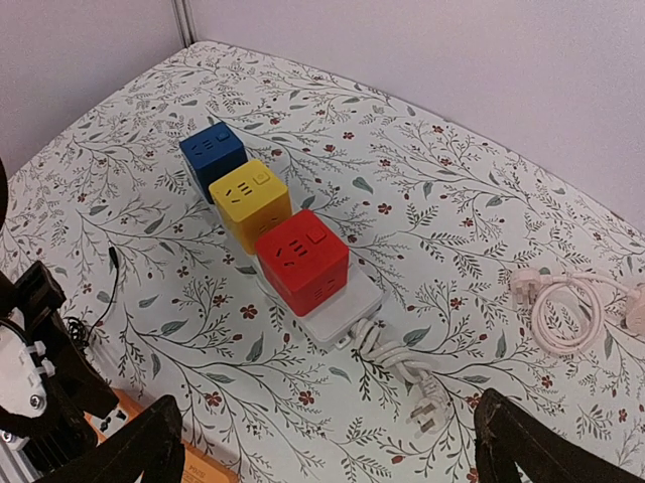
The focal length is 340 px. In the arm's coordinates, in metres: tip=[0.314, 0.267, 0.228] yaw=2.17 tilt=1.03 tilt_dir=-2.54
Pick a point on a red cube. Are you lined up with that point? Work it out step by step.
Red cube: at (303, 257)
Where the gripper would land if lowered straight down: (327, 435)
Error right in the image ≈ -0.017 m
Error up in the image ≈ 0.134 m
Image right, in the arm's axes = (cos(yaw), sin(yaw)) = (cos(2.17), sin(2.17)) = (-0.564, 0.826)
Image up, in the arm's axes = (-sin(yaw), cos(yaw)) = (-0.826, -0.564)
Move = error right * image right + error up * image up = -0.017 * (-0.564, 0.826) + 0.134 * (-0.826, -0.564) = (-0.101, -0.090) m
New position = tip + move = (0.314, 0.267) + (-0.101, -0.090) = (0.213, 0.177) m
Distance to move = sqrt((-0.101)^2 + (-0.090)^2) = 0.135 m
Lined up (within 0.02 m)? 0.135 >= 0.02, so no
